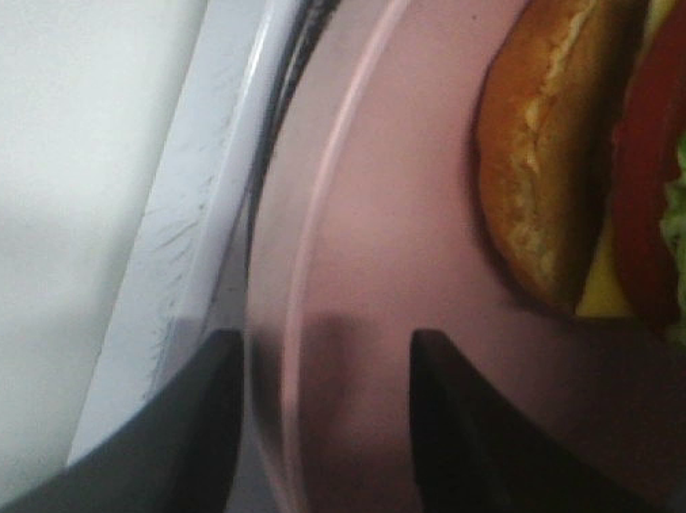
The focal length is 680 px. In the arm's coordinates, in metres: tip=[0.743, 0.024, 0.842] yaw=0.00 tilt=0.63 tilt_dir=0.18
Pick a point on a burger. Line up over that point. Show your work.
Burger: pixel (641, 219)
Where the gripper would land: (234, 310)
Offset right in the image ~ 0.062 m
Offset up in the image ~ 0.023 m
Image right, in the arm's axes = (cos(yaw), sin(yaw)) = (cos(0.00), sin(0.00)) = (1.000, 0.000)
Image up, in the arm's axes = (-sin(yaw), cos(yaw)) = (0.000, 1.000)
Move = offset right * image right + offset up * image up = 0.062 * (1.000, 0.000) + 0.023 * (0.000, 1.000) = (0.062, 0.023) m
New position = tip + move = (0.743, 0.024) + (0.062, 0.023) = (0.805, 0.047) m
Length of the move = sqrt(0.062**2 + 0.023**2) = 0.066 m
Already lined up (within 0.02 m)? 0.066 >= 0.02, so no
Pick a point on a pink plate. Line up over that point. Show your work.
Pink plate: pixel (373, 253)
Where the gripper would land: (234, 310)
Offset right in the image ~ 0.034 m
Offset up in the image ~ 0.008 m
Image right, in the arm's axes = (cos(yaw), sin(yaw)) = (cos(0.00), sin(0.00)) = (1.000, 0.000)
Image up, in the arm's axes = (-sin(yaw), cos(yaw)) = (0.000, 1.000)
Move = offset right * image right + offset up * image up = 0.034 * (1.000, 0.000) + 0.008 * (0.000, 1.000) = (0.034, 0.008) m
New position = tip + move = (0.743, 0.024) + (0.034, 0.008) = (0.777, 0.032) m
Length of the move = sqrt(0.034**2 + 0.008**2) = 0.035 m
Already lined up (within 0.02 m)? 0.035 >= 0.02, so no
